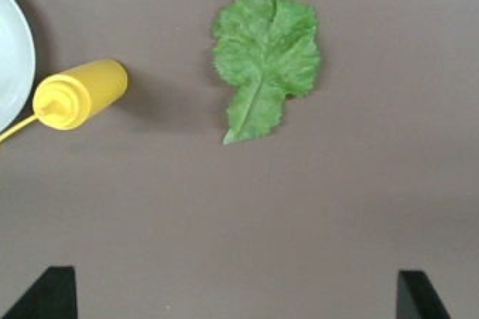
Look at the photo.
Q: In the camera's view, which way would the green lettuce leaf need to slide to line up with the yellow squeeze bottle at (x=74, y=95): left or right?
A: left
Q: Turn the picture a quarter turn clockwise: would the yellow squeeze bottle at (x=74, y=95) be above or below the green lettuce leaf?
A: above
